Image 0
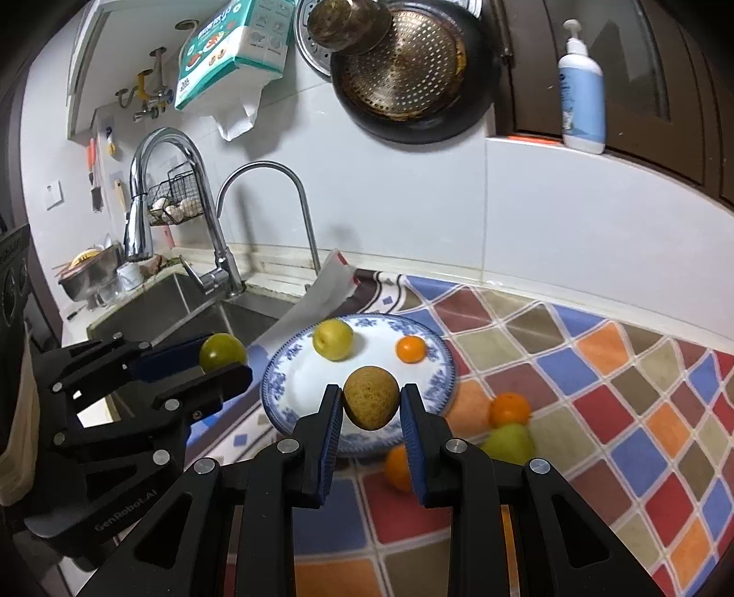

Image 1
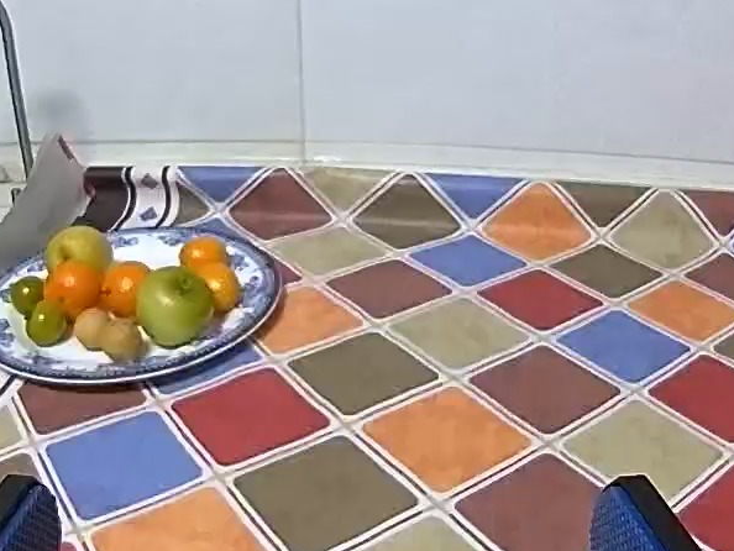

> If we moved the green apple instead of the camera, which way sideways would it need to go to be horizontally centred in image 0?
left
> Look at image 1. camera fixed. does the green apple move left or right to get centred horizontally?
right
